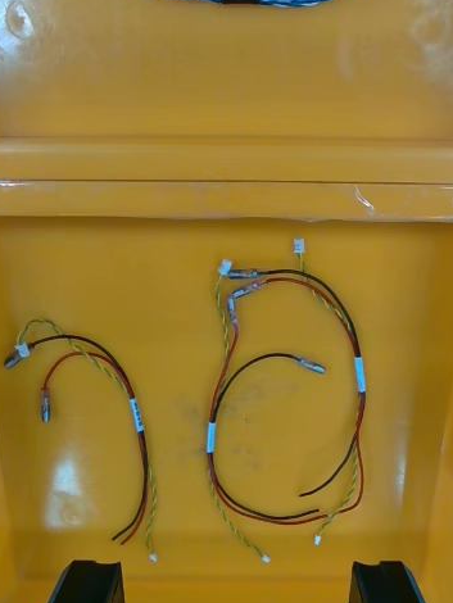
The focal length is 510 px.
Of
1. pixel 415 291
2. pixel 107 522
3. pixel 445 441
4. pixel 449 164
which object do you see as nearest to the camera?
pixel 449 164

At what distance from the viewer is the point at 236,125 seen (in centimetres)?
27.6

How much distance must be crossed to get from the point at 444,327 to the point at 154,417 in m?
0.191

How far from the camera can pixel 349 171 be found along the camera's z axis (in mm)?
220

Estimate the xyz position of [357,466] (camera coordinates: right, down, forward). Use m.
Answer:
(0.088, 0.111, 0.334)

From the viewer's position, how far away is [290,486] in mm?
340

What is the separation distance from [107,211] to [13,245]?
3.94 inches

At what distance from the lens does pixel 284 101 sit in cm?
27.2

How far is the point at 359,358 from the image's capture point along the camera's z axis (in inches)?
12.19

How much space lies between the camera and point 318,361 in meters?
0.314

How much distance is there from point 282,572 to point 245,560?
3.0cm

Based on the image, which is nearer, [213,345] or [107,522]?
[213,345]

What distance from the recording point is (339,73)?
268 mm

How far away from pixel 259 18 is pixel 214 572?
0.358 m

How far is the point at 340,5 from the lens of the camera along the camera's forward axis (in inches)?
10.19

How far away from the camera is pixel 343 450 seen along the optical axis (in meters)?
0.332

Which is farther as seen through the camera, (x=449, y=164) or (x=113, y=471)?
(x=113, y=471)

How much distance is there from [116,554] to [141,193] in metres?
0.272

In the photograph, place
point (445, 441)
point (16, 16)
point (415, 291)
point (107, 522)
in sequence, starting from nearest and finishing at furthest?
point (16, 16) < point (415, 291) < point (445, 441) < point (107, 522)

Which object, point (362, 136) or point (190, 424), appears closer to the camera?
point (362, 136)

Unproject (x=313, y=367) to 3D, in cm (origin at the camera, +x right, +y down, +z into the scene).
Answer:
(5.5, 4.1, 31.4)

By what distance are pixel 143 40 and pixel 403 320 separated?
21.2 centimetres

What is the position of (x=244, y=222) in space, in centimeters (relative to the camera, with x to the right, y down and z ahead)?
(1.0, -4.4, 29.1)
